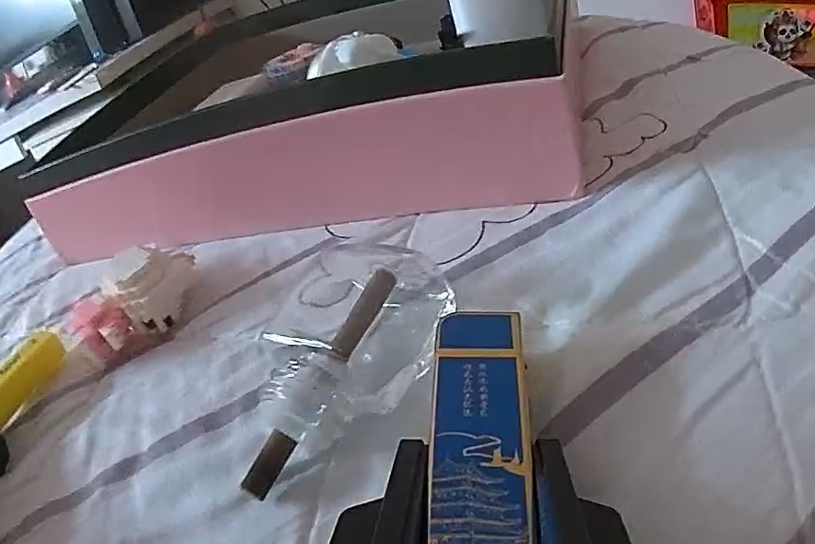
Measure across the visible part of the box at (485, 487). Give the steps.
True span ≈ 1.8 cm
Endpoints: (429, 487), (532, 487)
Span in pixels = 532 - 429 = 103 px
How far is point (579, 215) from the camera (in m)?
0.19
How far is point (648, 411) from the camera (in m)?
0.12
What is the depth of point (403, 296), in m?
0.16
